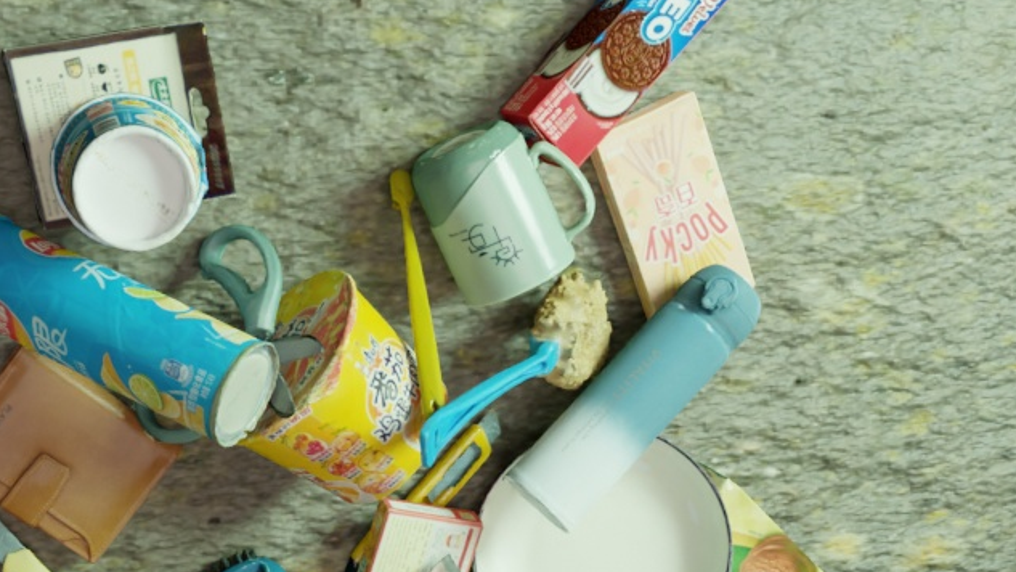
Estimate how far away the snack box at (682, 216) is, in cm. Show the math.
Opposite edges: (685, 91), (748, 283)
Physical size parallel to the image plane: about 15.0 cm
Size in the image = sqrt((748 - 685)^2 + (283 - 91)^2) = 202 px
Focal length: about 1470 px
Distance = focal length * physical size / size in the image = 1470 * 15.0 / 202 = 109.2 cm
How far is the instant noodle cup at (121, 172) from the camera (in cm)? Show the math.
Opposite edges: (129, 93), (129, 251)
Physical size parallel to the image plane: about 9.5 cm
Size in the image = 251 - 93 = 158 px
Distance = focal length * physical size / size in the image = 1470 * 9.5 / 158 = 88.4 cm
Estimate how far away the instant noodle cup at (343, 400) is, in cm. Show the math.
Opposite edges: (340, 271), (341, 498)
Physical size parallel to the image plane: about 15.5 cm
Size in the image = sqrt((341 - 340)^2 + (498 - 271)^2) = 227 px
Distance = focal length * physical size / size in the image = 1470 * 15.5 / 227 = 100.4 cm
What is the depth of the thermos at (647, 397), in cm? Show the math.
Opposite edges: (746, 280), (534, 505)
Physical size parallel to the image plane: about 22.4 cm
Size in the image = sqrt((746 - 534)^2 + (505 - 280)^2) = 309 px
Distance = focal length * physical size / size in the image = 1470 * 22.4 / 309 = 106.6 cm
